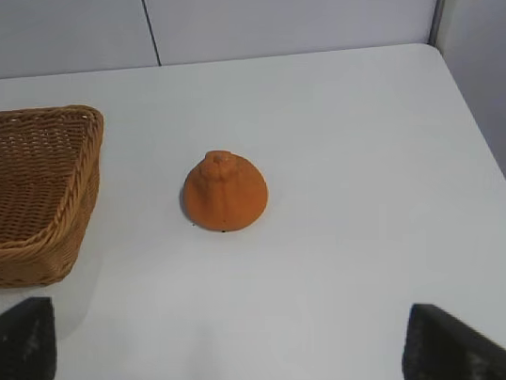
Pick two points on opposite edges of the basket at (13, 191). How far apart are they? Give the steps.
Physical size ~ 19.2 cm
Edges: (15, 111), (15, 287)
Size in the image = 287 - 111 = 176 px
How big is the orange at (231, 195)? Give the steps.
Physical size ~ 9.4 cm
Edges: (186, 177), (264, 209)
Size in the image = sqrt((264 - 186)**2 + (209 - 177)**2) = 84 px
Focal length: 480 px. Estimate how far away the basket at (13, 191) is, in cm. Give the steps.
Distance = focal length * physical size / size in the image = 480 * 19.2 / 176 = 52.4 cm
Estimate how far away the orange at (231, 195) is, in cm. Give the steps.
Distance = focal length * physical size / size in the image = 480 * 9.4 / 84 = 53.7 cm
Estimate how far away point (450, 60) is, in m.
0.72
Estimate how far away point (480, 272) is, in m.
0.46
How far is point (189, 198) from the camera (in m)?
0.53
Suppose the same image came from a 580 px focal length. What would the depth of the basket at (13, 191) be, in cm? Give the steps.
Distance = focal length * physical size / size in the image = 580 * 19.2 / 176 = 63.3 cm
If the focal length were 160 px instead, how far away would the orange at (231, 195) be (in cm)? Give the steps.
Distance = focal length * physical size / size in the image = 160 * 9.4 / 84 = 17.9 cm
